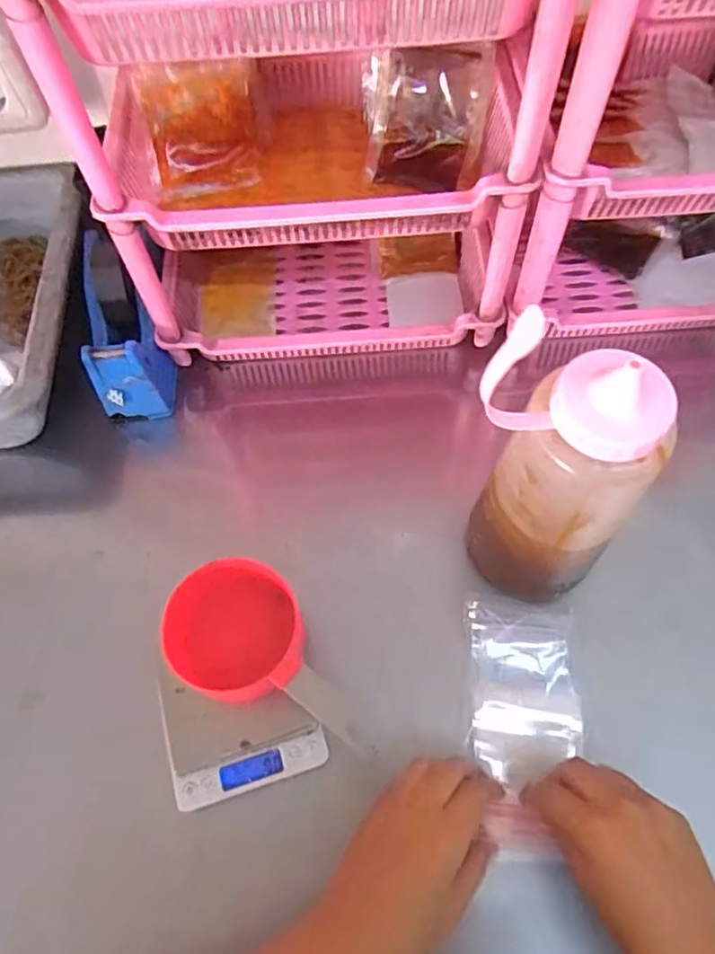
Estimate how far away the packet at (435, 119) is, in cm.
48.8
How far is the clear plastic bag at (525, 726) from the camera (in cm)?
43.6
